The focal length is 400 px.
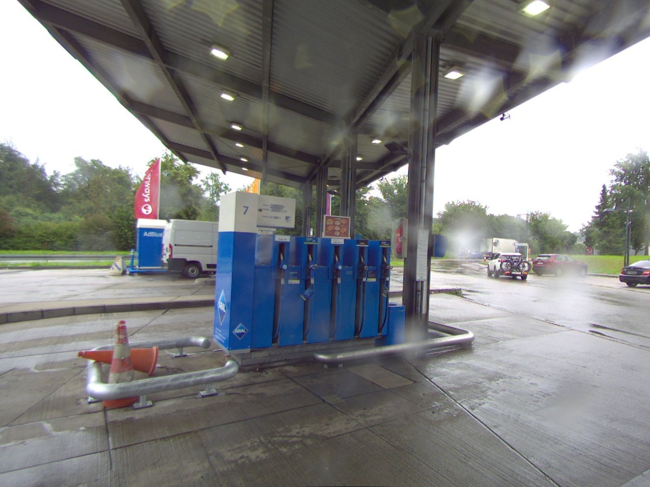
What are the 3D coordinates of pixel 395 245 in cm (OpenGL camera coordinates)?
(113, -3, -628)

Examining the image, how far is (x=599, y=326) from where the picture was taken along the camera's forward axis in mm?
7537

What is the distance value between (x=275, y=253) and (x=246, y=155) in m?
16.6

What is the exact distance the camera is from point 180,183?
42372 millimetres

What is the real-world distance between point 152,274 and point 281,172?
8556mm

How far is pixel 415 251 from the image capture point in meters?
6.34

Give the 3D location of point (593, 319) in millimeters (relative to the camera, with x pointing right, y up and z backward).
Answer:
(5897, -1596, -8412)

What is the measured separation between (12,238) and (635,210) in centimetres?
6434

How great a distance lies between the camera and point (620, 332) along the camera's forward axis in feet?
23.0

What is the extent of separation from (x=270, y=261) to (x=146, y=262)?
16314 mm

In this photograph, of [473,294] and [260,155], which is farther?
[260,155]

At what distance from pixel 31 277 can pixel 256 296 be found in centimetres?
1437

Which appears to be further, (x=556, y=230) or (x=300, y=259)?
(x=556, y=230)

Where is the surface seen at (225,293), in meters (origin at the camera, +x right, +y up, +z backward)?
(-1.12, -0.55, -4.63)

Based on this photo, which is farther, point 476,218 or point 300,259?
point 476,218

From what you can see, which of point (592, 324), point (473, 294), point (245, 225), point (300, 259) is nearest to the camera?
point (245, 225)

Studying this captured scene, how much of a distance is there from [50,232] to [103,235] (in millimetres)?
4621

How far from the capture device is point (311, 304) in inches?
202

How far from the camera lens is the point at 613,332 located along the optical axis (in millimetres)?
7035

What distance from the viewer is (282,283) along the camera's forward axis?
194 inches

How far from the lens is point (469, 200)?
77.3 metres

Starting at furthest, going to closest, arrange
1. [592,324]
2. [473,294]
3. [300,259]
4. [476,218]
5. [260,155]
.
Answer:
[476,218] > [260,155] > [473,294] > [592,324] > [300,259]

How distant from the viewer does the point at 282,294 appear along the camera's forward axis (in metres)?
4.99
